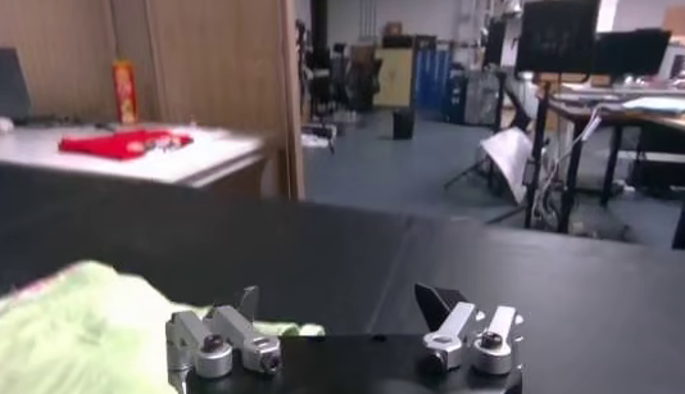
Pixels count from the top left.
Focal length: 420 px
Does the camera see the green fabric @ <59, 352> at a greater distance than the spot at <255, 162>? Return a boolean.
false
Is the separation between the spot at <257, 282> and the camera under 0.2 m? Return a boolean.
false
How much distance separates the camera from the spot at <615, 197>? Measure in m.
about 3.118 m
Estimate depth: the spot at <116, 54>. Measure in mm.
about 1823 mm
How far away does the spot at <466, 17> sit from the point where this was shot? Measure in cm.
about 672.3 cm
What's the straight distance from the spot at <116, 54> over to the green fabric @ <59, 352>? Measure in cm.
about 191.6 cm
